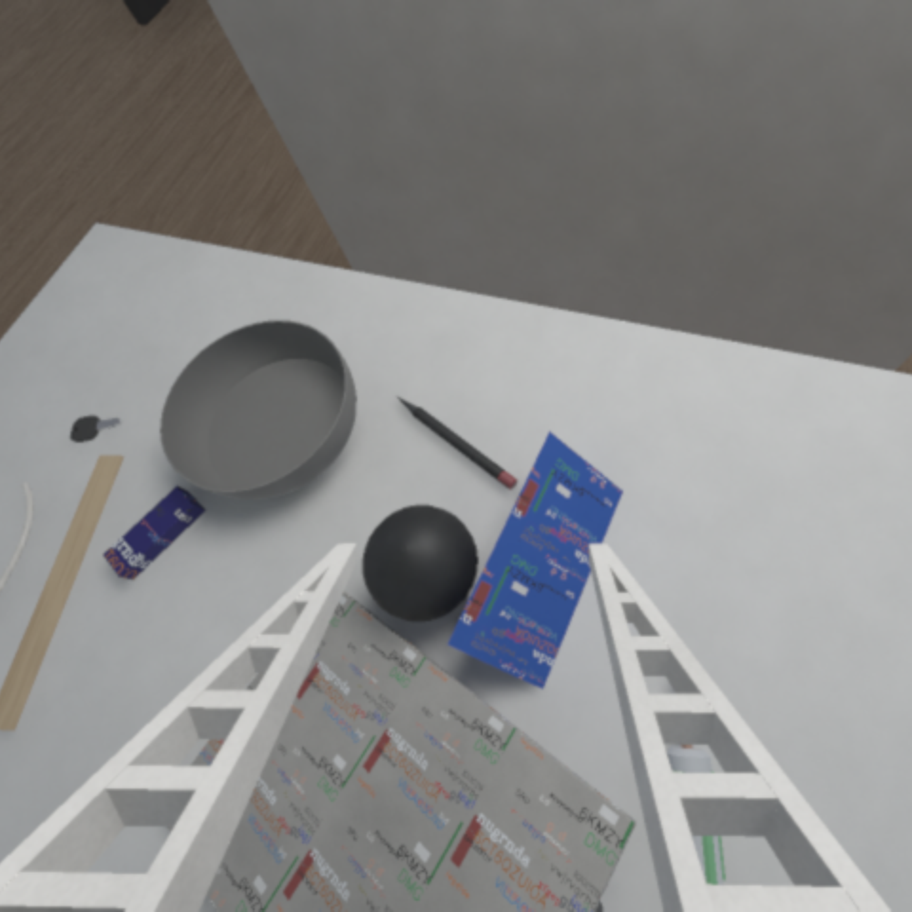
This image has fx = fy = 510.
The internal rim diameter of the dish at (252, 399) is 0.138 m.
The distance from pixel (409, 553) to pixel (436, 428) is 0.124 m.
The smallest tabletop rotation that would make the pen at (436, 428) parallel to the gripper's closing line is 40 deg.
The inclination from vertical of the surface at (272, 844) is 76 deg.
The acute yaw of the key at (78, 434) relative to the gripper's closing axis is 9 deg.
